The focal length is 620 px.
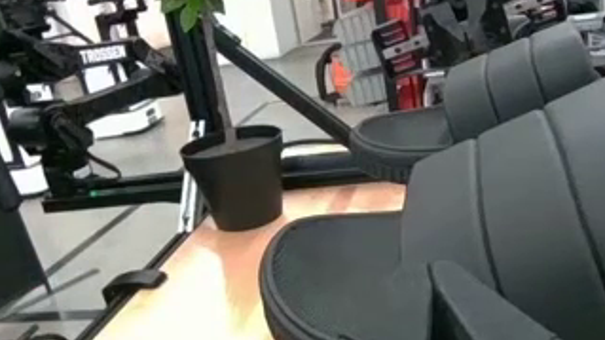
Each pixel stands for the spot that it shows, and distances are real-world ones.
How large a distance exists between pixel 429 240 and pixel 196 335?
385mm

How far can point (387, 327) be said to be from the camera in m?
0.07

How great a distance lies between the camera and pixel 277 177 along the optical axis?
2.293 feet

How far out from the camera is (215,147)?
0.72m

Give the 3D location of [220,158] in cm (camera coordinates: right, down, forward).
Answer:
(-8.4, -1.2, 65.9)

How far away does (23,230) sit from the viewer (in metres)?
2.35

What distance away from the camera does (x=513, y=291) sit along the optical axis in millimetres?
148

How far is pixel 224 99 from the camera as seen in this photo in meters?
0.73

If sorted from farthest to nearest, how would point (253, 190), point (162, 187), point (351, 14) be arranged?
point (351, 14), point (162, 187), point (253, 190)

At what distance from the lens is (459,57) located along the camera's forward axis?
1.758ft

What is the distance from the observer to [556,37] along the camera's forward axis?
28.6 cm

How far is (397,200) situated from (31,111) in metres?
0.51

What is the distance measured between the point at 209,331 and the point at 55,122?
46.1 cm

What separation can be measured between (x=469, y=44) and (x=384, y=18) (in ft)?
5.89

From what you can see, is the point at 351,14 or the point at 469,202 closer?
the point at 469,202

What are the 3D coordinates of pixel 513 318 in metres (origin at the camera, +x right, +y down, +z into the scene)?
(0.027, 0.019, 0.076)

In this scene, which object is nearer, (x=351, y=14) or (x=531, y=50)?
(x=531, y=50)

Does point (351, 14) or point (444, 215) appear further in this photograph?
point (351, 14)

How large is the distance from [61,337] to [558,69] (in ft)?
1.47

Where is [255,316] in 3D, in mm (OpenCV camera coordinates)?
(-39, 125, 528)

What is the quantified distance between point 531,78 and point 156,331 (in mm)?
388

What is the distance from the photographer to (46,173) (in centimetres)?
89.1

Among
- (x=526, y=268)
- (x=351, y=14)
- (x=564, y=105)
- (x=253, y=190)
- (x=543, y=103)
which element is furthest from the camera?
(x=351, y=14)
